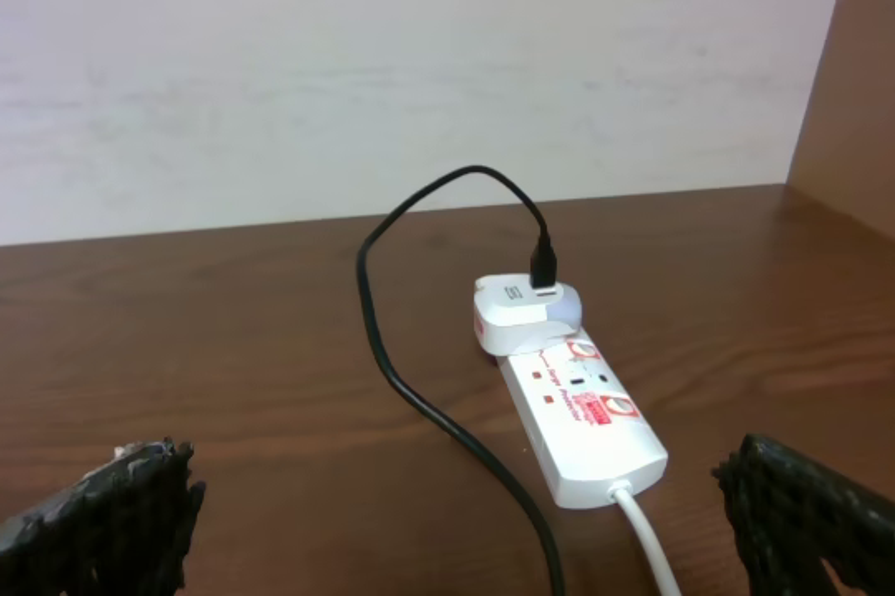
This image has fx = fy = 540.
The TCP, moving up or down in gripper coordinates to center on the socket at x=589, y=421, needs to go 4.5 inches down.
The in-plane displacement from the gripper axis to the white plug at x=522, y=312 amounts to 1.8 inches right and 3.2 inches down.
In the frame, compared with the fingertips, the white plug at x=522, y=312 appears higher.
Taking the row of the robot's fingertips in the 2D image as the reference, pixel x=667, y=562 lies below it.
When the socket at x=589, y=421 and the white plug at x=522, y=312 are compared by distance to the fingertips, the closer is the socket.
